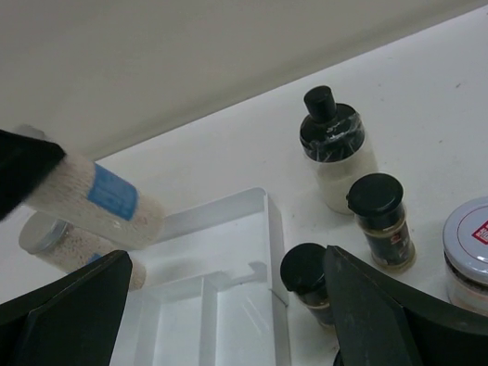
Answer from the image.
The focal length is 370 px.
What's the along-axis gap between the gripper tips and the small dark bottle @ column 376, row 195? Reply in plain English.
The approach-axis offset between the TCP and the small dark bottle @ column 376, row 195 is 0.102 m.
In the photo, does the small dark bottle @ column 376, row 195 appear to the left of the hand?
no
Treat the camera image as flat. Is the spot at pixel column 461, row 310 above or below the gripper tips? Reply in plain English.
In the camera image, the spot at pixel column 461, row 310 is below the gripper tips.
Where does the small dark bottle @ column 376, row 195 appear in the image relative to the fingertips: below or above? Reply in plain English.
In the image, the small dark bottle @ column 376, row 195 is above the fingertips.
